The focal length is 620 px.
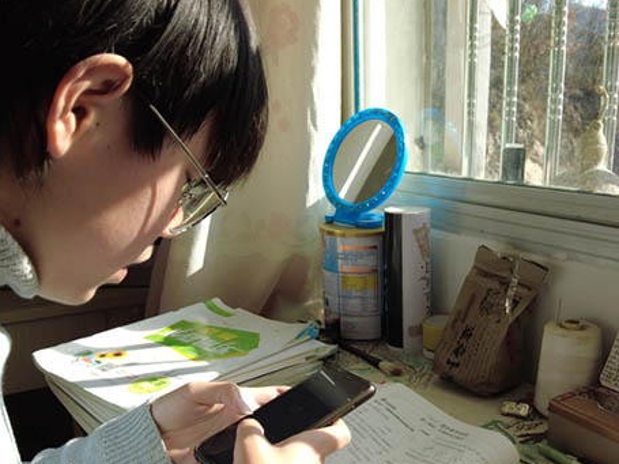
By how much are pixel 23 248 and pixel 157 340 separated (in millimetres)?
497

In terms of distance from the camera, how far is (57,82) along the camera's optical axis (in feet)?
1.37

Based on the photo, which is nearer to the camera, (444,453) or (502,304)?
(444,453)

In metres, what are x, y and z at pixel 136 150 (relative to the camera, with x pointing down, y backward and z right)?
(-0.06, -0.47, -0.12)

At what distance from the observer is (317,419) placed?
586 mm

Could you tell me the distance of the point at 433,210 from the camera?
1.03m

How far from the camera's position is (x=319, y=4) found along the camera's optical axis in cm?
109

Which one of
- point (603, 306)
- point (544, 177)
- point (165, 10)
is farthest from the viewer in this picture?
point (544, 177)

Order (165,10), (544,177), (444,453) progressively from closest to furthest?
1. (165,10)
2. (444,453)
3. (544,177)

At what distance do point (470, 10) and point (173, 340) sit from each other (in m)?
0.70

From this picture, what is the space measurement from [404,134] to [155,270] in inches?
23.7

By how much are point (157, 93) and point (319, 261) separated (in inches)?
29.5

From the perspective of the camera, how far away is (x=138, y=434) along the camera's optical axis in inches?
25.6

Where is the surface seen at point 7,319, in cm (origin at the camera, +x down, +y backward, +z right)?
(23, -175, -80)

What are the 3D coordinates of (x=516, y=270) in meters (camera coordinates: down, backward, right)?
(0.05, -0.79, 0.27)

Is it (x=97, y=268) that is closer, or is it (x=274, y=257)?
(x=97, y=268)

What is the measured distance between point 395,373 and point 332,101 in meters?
0.52

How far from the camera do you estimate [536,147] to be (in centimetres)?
88

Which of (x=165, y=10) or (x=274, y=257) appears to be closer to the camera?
(x=165, y=10)

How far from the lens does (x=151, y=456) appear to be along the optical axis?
628 mm

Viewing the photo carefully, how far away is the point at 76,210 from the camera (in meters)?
0.47

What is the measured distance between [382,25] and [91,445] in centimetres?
86

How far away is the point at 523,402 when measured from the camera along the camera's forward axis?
74cm
